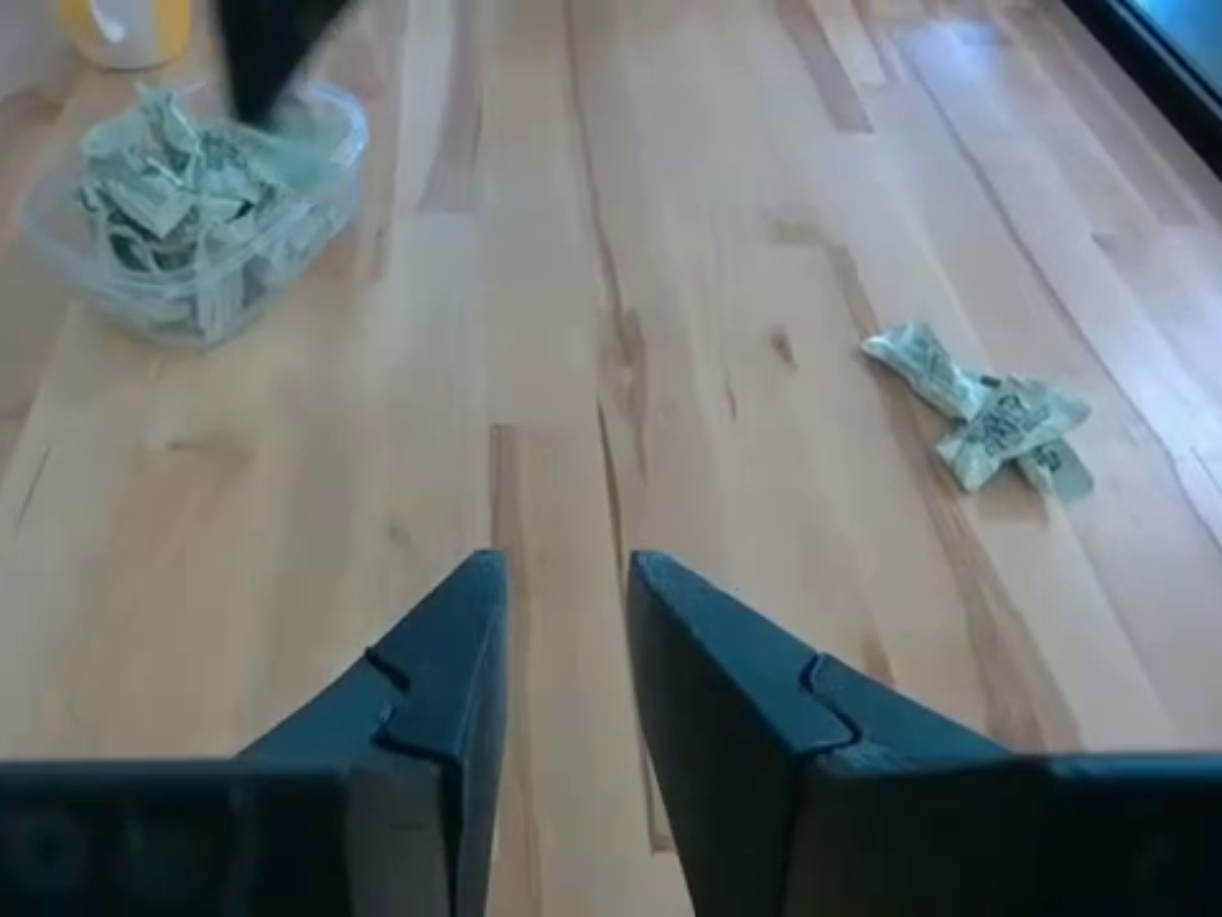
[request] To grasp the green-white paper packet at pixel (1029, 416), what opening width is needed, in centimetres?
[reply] approx. 2.6 cm
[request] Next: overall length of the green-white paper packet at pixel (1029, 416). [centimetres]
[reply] approx. 5.3 cm
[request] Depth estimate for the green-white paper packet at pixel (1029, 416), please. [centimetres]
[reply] approx. 31.9 cm
